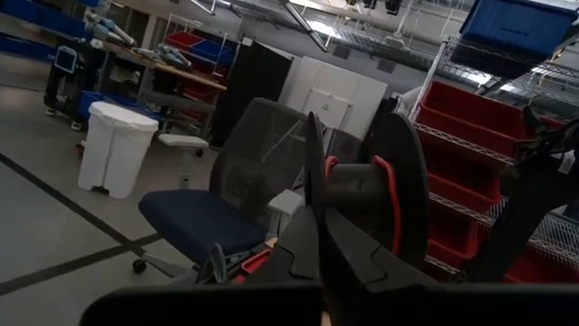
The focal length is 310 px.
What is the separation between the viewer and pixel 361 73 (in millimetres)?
4978

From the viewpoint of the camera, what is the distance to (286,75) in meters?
4.736

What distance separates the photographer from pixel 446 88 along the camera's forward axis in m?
1.795

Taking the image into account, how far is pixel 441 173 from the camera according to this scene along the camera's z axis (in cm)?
178.6

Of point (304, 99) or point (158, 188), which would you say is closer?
point (158, 188)

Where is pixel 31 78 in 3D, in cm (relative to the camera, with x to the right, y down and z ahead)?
(-328.5, -107.3, 398.2)

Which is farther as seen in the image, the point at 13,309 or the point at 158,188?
the point at 158,188

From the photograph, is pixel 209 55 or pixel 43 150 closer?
pixel 43 150

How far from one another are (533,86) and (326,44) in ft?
9.507

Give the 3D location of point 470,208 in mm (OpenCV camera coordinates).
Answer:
(1004, 251, 1697)

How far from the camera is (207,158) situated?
3.684m

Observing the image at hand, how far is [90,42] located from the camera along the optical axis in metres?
3.175

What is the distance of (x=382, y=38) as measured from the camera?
14.461 ft

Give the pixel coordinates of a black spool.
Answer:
(370, 193)

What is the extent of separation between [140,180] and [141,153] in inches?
19.03

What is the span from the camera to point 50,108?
3.382 metres

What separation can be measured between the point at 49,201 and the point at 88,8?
12.940 feet

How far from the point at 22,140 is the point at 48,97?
102.0 cm
